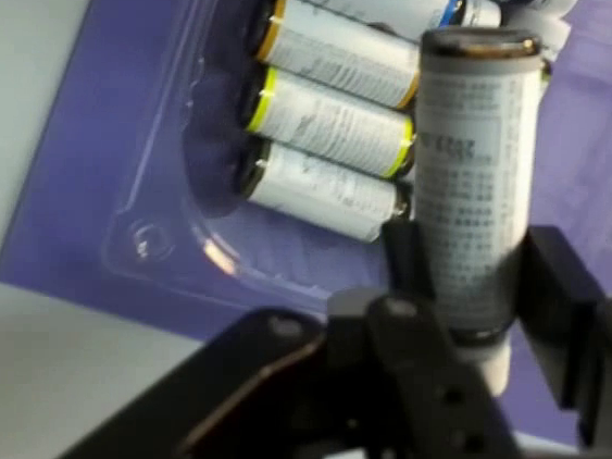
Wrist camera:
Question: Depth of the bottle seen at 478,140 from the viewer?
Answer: approximately 146 mm

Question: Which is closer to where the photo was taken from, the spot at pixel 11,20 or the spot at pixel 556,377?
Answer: the spot at pixel 556,377

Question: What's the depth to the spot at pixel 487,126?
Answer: approximately 145 mm

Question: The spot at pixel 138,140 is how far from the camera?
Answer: approximately 287 mm

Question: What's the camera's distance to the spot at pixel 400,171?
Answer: approximately 286 mm

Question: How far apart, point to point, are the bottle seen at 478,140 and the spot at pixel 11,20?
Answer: approximately 184 mm

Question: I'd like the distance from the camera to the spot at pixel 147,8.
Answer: approximately 271 mm

